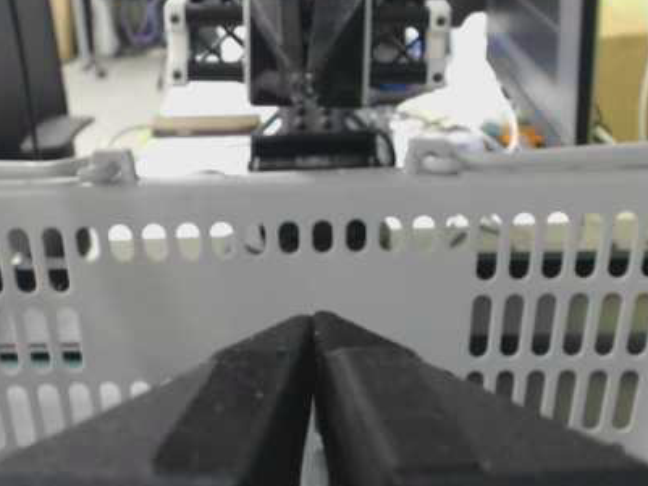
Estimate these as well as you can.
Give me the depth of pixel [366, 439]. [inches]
Approximately 3.9 inches
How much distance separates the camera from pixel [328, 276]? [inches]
Approximately 16.1 inches
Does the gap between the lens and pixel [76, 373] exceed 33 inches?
No
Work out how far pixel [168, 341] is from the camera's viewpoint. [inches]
Approximately 16.5 inches
